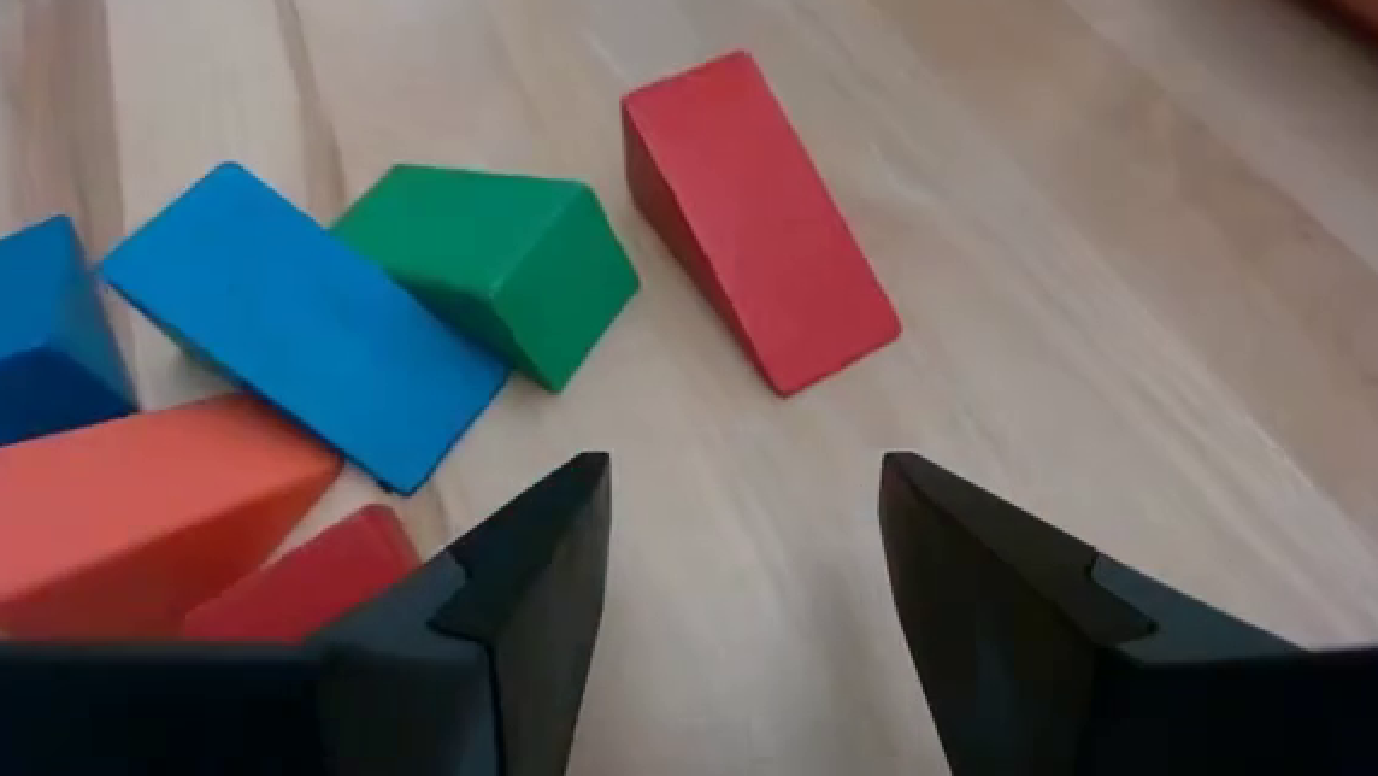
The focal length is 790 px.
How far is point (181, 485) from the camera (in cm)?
11.8
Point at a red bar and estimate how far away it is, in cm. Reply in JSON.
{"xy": [728, 189], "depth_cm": 14.9}
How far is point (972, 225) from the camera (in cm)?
16.5
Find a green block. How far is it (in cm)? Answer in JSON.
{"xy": [492, 242], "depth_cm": 13.8}
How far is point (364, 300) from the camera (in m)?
0.14
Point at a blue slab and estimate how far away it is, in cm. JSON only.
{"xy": [242, 278], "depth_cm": 13.4}
